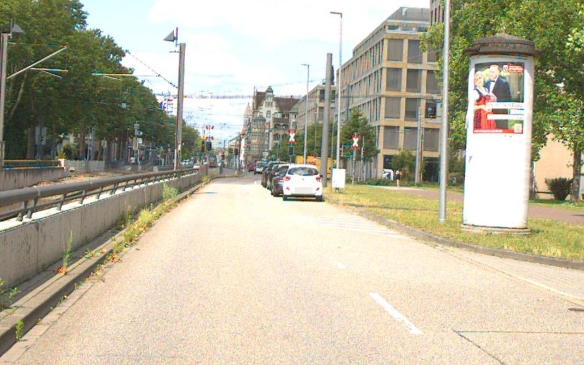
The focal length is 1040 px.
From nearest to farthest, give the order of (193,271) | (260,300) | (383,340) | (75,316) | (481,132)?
(383,340), (75,316), (260,300), (193,271), (481,132)

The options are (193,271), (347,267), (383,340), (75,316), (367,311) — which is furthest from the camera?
(347,267)

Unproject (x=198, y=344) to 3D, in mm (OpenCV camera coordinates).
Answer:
(-824, 1370, 9253)

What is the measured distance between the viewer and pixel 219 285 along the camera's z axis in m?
13.7

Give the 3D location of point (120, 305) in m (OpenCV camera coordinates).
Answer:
(-1.90, 1.30, 11.55)

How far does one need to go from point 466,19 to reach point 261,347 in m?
64.1

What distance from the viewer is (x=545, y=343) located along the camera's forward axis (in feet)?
32.0

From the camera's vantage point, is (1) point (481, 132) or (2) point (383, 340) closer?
(2) point (383, 340)

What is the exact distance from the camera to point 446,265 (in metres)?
17.5

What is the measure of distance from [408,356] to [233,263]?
8.15m

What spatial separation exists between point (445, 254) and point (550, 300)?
663 cm

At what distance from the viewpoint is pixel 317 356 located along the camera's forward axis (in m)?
8.80

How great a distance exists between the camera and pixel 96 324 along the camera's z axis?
1025 centimetres

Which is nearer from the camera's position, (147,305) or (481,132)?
(147,305)

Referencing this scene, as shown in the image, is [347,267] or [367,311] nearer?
[367,311]

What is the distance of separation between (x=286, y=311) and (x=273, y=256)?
679cm

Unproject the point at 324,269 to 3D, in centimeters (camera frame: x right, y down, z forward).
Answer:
(49, 127, 1601)

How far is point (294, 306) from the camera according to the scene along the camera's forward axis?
11873 mm

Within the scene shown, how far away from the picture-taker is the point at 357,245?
20887 mm

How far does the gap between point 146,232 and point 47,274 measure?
30.5 feet

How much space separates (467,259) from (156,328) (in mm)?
9878

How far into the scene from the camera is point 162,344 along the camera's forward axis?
9.31 m

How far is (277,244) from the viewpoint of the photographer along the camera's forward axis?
68.5 ft
